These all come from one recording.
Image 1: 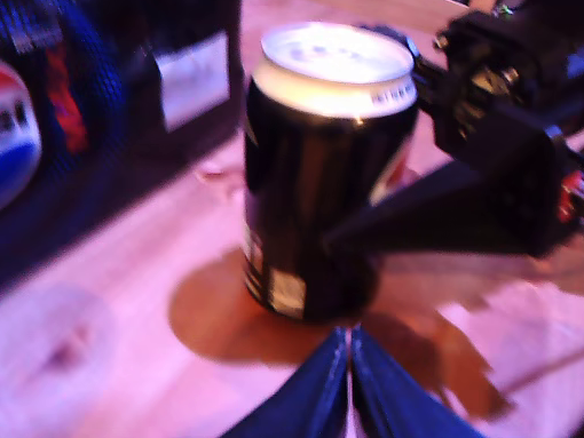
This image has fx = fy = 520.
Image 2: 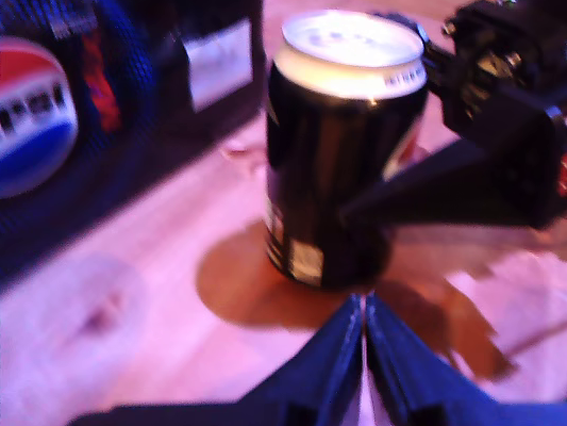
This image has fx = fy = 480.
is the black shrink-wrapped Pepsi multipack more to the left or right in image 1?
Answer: left
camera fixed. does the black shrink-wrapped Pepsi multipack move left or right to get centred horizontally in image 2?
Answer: right
